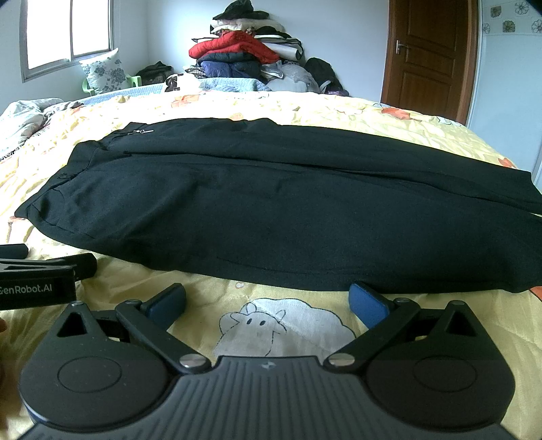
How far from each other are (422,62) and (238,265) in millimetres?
2516

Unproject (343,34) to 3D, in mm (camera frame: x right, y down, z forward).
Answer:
(664, -1755, 1730)

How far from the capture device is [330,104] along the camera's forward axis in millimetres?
544

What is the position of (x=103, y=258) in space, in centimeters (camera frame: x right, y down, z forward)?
(-12.8, 2.3, 16.2)

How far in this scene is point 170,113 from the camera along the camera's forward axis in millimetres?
505

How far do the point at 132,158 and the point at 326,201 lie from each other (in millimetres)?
256

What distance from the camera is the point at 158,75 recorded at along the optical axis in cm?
217.2

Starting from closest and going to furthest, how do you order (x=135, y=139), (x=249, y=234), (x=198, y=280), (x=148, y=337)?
(x=148, y=337)
(x=198, y=280)
(x=249, y=234)
(x=135, y=139)

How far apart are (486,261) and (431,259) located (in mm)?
59

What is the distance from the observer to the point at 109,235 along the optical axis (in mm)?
169

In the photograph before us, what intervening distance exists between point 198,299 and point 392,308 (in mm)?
105

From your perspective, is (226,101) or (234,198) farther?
(226,101)

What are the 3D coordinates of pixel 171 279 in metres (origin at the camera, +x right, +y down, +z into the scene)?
(-0.063, 0.033, 0.151)

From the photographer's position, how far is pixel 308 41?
185.8cm

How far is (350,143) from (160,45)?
298.3 centimetres

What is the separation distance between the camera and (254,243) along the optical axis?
0.571ft

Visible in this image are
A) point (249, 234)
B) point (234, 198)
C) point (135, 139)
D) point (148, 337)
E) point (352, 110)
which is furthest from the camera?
point (352, 110)

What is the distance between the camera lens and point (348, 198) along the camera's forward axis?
0.213 m

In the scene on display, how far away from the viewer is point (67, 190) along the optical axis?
233 mm

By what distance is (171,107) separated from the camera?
1.829ft

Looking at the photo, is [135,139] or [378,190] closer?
[378,190]

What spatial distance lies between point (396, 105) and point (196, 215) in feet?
7.947

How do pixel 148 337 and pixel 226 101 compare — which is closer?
pixel 148 337
